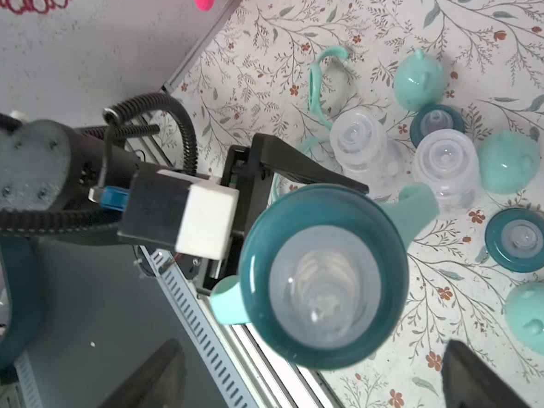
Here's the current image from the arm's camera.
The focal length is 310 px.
Operator: Along the gripper's pointing direction, how far is the fingertip plane from the handle at [223, 309] in centimeters? Leave out the unit.
Robot: 5.5
Operator: What's the horizontal offset of the handle at [223, 309] from the tool tip in this view in centimeters?
Robot: left by 4.8
